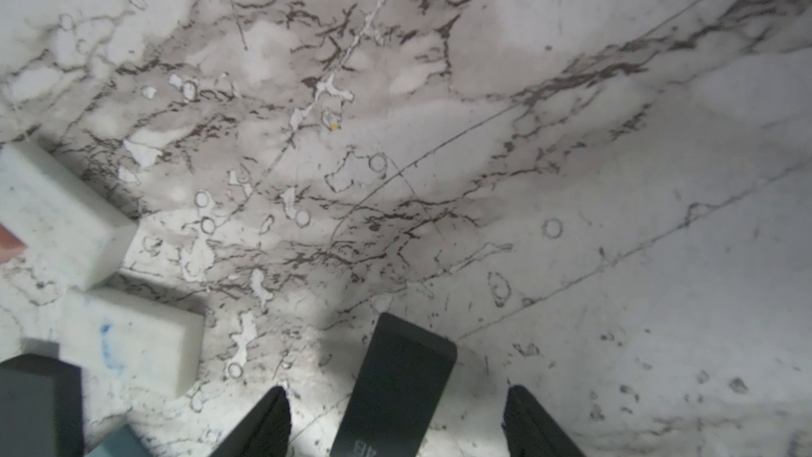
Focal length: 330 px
camera-to-black eraser distance (mm):
100
left/right shift for the black eraser (mm):
3 left
